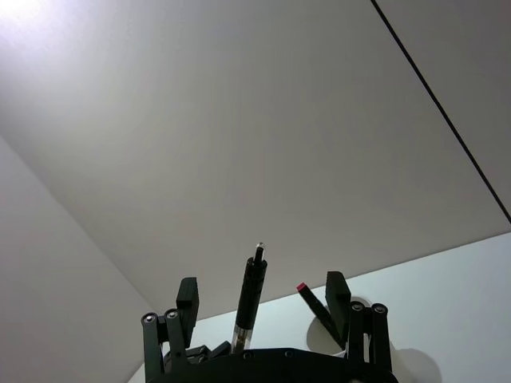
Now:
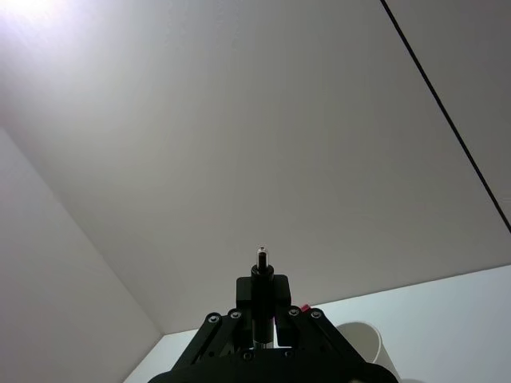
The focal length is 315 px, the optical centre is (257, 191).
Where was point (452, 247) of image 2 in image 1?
[447, 221]
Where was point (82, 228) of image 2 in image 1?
[85, 227]
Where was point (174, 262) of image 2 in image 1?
[177, 254]
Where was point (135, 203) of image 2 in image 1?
[135, 199]
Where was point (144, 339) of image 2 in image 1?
hidden
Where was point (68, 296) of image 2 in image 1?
[76, 294]
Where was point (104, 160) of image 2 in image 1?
[102, 158]
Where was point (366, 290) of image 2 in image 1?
[367, 269]
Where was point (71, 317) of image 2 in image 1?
[80, 314]
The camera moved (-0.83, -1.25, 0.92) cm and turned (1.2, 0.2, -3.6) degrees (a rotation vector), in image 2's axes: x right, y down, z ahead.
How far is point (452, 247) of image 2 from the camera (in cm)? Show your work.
Match in image 1: (447, 221)
Lens distortion: small
With the camera's turn undone = (447, 221) rotated by (-1.2, -0.2, 3.6) degrees = (444, 239)
Disparity in x = 444 − 452 = -8 px, too small to triangulate
Depth ≈ 52.3 cm
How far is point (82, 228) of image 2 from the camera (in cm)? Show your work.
Match in image 1: (85, 227)
Lens distortion: small
With the camera's turn undone = (85, 227) rotated by (-1.2, -0.2, 3.6) degrees = (81, 223)
Disparity in y = 223 − 228 = -5 px, too small to triangulate
Depth ≈ 84.8 cm
